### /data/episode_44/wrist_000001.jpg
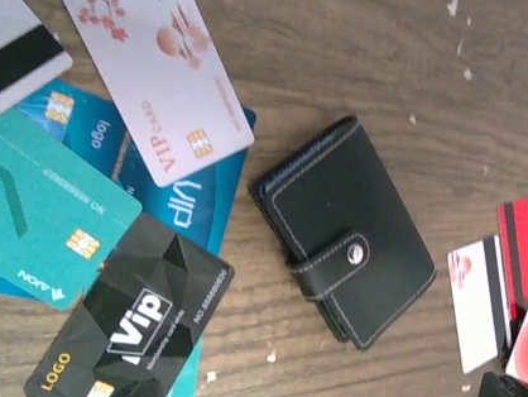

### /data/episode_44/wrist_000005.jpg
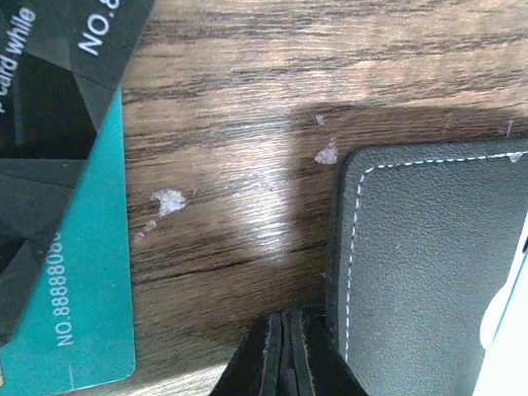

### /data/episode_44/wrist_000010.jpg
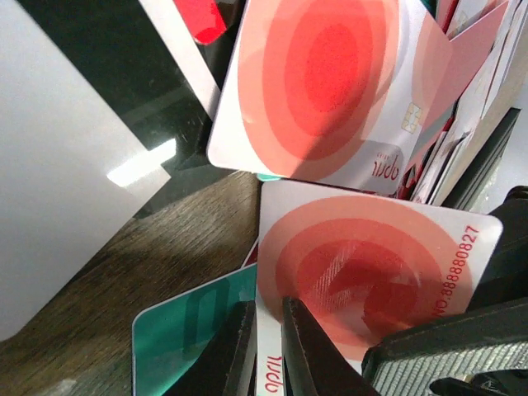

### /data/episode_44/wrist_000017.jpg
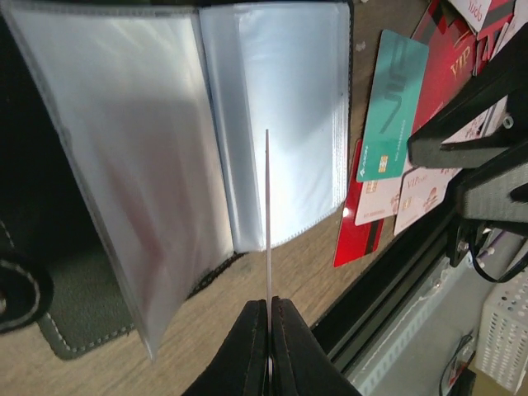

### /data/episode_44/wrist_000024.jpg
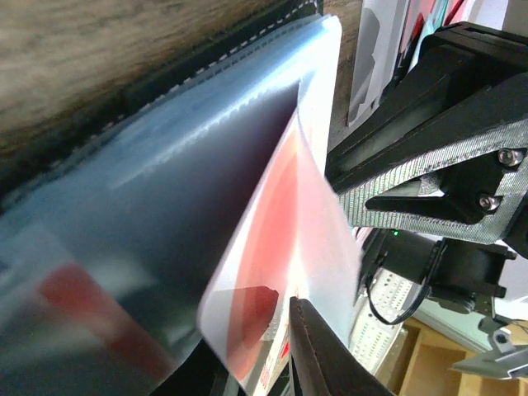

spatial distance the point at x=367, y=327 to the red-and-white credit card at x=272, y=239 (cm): 71
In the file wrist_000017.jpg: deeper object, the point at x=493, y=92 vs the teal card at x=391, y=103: teal card at x=391, y=103
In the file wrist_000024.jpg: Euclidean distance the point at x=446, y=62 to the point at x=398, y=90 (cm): 2
